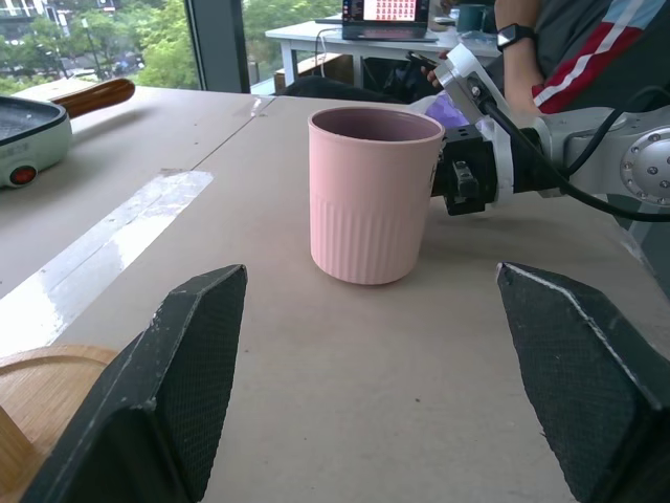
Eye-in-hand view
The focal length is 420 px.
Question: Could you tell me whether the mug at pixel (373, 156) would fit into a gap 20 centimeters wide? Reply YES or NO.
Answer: YES

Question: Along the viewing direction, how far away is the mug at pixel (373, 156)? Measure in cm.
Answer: Around 21.8 centimeters.

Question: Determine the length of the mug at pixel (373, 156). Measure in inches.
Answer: 4.6 inches or so.

